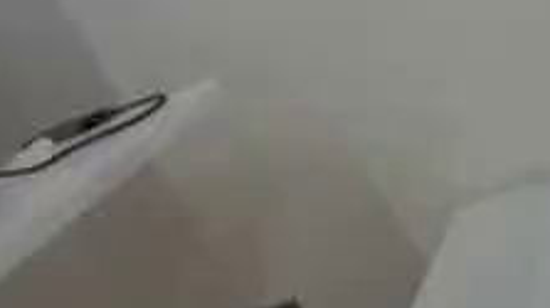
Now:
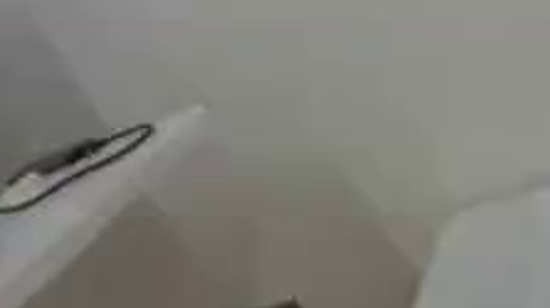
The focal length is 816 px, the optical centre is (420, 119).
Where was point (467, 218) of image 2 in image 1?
[478, 204]
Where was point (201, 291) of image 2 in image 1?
[208, 268]
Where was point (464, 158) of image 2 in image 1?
[478, 144]
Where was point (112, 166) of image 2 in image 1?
[123, 133]
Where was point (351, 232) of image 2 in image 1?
[361, 215]
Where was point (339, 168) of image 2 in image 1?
[351, 149]
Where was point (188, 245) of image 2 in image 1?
[198, 221]
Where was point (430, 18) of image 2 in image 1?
[449, 0]
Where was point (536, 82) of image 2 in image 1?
out of view
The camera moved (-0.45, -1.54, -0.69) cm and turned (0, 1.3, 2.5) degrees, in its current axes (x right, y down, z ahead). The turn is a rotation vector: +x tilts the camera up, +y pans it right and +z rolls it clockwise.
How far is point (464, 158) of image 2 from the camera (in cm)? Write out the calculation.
In image 1: (478, 144)
Lens distortion: small
With the camera's turn undone = (478, 144) rotated by (0, -1.3, -2.5) degrees = (460, 142)
Shift in y = 142 − 158 = -16 px
Pixels from centre = 142 − 119 = 23 px
Depth = (focal length × move down − pixels from centre × move ahead) ÷ shift = (816 × (-1.54) − 23 × (-0.69)) ÷ (-16) = (-1256.64 − (-15.87)) ÷ (-16) = -1240.77 ÷ (-16) = 77.5 cm
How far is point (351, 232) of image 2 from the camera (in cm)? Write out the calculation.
In image 1: (361, 215)
Lens distortion: small
With the camera's turn undone = (361, 215) rotated by (0, -1.3, -2.5) degrees = (347, 218)
Shift in y = 218 − 232 = -14 px
Pixels from centre = 218 − 119 = 99 px
Depth = (focal length × move down − pixels from centre × move ahead) ÷ shift = (816 × (-1.54) − 99 × (-0.69)) ÷ (-14) = (-1256.64 − (-68.31)) ÷ (-14) = -1188.33 ÷ (-14) = 84.9 cm
